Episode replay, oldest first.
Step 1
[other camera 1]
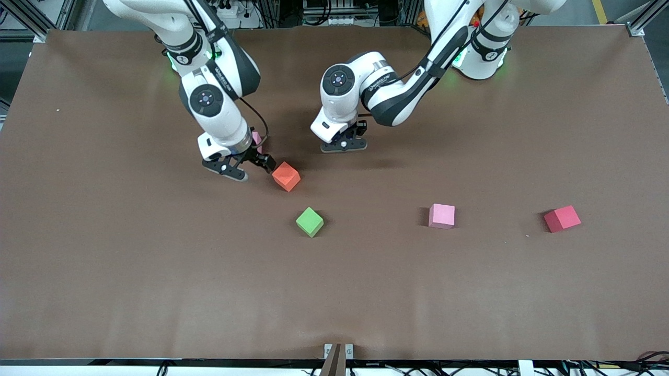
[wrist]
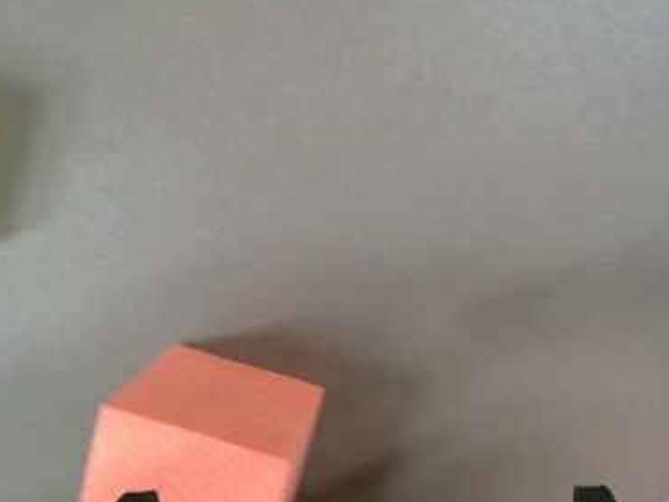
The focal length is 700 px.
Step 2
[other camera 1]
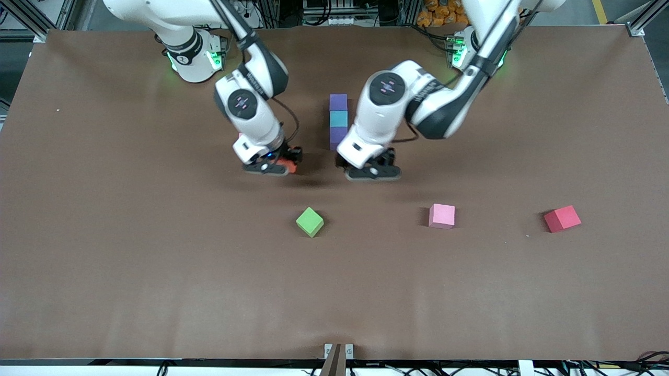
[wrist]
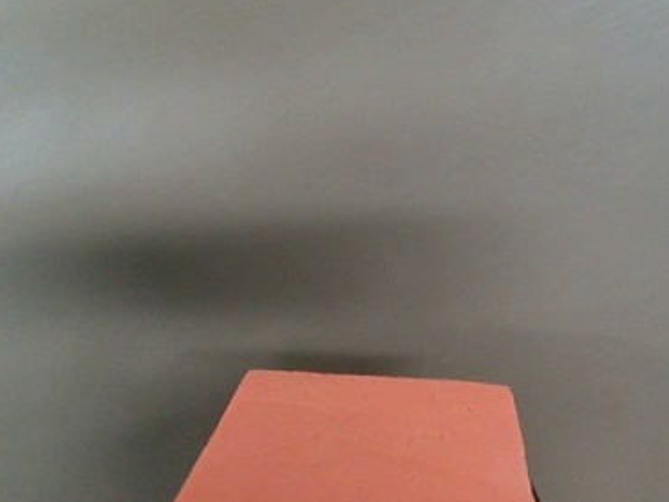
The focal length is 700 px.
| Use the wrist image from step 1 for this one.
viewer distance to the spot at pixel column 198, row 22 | 25.5 cm. |
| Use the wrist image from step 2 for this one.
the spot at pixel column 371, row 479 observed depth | 11.9 cm. |
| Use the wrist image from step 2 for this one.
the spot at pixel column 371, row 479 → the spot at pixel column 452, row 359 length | 10.9 cm. |
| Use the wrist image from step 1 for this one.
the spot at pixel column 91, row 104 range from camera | 26.6 cm. |
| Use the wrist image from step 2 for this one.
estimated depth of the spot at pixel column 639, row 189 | 20.1 cm. |
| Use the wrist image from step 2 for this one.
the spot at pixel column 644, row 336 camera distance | 20.8 cm. |
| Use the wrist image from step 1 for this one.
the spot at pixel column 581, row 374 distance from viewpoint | 25.1 cm. |
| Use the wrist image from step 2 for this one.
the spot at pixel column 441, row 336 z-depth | 22.3 cm. |
